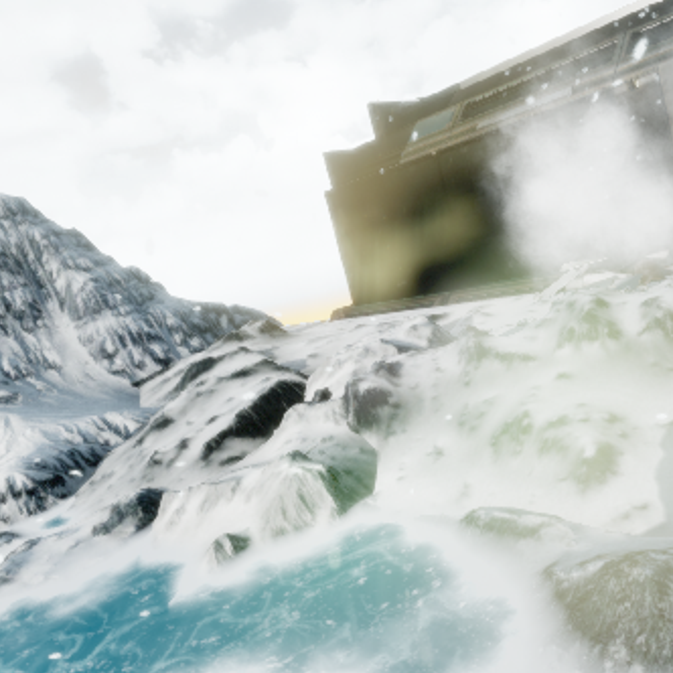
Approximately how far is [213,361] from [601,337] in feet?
24.4

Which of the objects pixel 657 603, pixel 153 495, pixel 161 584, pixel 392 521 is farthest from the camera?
pixel 153 495

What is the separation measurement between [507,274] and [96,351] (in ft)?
28.0

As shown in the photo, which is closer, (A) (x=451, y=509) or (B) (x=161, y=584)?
(A) (x=451, y=509)

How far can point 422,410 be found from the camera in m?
6.91

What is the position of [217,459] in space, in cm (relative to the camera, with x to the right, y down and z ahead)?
(-135, 143, 805)

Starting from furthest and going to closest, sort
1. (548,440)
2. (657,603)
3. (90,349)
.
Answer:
(90,349), (548,440), (657,603)

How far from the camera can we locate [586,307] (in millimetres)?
6391

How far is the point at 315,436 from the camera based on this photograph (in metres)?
7.17

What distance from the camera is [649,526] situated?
4209 millimetres

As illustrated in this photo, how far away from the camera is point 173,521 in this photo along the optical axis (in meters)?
6.87

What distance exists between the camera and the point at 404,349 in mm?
8298

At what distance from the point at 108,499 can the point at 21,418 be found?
13.3ft

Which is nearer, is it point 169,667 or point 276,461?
point 169,667

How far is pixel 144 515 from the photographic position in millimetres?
7464

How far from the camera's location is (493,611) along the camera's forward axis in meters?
4.25

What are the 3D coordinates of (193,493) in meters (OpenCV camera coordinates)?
(-1.39, 1.57, 6.93)

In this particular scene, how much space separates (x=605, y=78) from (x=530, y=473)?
7413 millimetres

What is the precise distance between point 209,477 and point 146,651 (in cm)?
253

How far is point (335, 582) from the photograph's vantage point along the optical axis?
5.54 meters

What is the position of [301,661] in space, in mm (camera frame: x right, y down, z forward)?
(-204, 2172, 4567)

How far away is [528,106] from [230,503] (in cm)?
839

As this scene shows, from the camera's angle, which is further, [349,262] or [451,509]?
[349,262]
